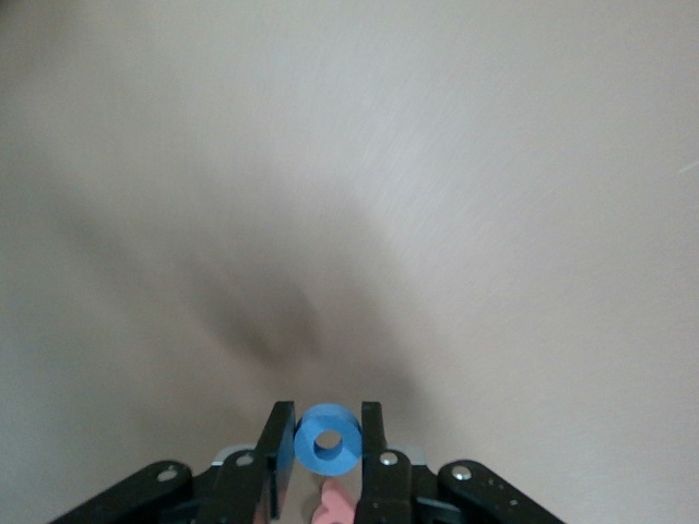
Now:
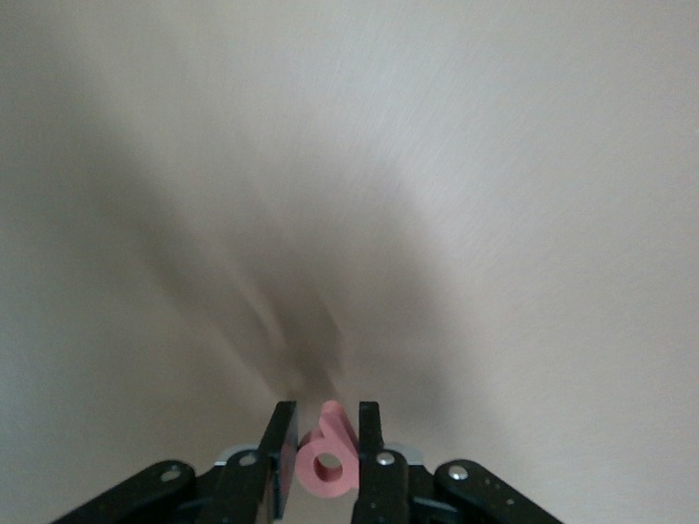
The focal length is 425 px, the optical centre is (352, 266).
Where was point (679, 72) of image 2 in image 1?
[667, 126]
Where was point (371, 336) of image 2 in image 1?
[421, 377]
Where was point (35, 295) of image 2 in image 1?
[104, 366]
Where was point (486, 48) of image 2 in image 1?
[503, 116]
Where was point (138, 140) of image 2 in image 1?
[197, 216]
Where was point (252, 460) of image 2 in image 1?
on the gripper
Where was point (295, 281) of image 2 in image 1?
[348, 332]
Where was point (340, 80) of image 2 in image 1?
[378, 152]
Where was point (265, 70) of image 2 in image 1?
[311, 147]
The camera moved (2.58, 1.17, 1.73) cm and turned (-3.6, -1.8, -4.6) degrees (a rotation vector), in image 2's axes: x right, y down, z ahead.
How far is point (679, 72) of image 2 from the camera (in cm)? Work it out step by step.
In image 1: (667, 126)
Lens distortion: small
Without the rotation = (667, 126) rotated by (3.6, 1.8, 4.6) degrees = (707, 120)
Shift in y = 120 - 72 = 48 px
Pixels from centre = 120 - 266 = -146 px
Depth = (focal length * move down - pixels from centre * move ahead) / shift = (425 * 1.17 - (-146) * 1.73) / 48 = (497.25 - (-252.58)) / 48 = 749.83 / 48 = 15.6 cm
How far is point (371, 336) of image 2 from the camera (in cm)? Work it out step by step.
In image 1: (421, 377)
Lens distortion: small
Without the rotation = (421, 377) rotated by (3.6, 1.8, 4.6) degrees = (426, 355)
Shift in x = 426 - 371 = 55 px
Pixels from centre = 426 - 352 = 74 px
Depth = (focal length * move right - pixels from centre * move ahead) / shift = (425 * 2.58 - 74 * 1.73) / 55 = (1096.5 - 128.02) / 55 = 968.48 / 55 = 17.6 cm
